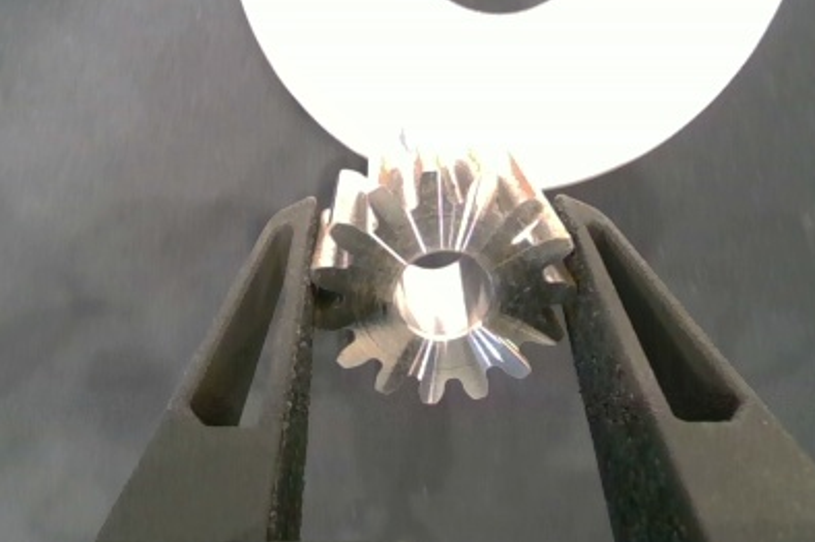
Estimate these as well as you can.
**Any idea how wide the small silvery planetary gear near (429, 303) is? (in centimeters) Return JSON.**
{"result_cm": 4}

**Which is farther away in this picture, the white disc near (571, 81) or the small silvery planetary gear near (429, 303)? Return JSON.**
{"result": "white disc"}

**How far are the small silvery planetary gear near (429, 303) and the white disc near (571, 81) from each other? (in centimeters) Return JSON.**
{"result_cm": 8}

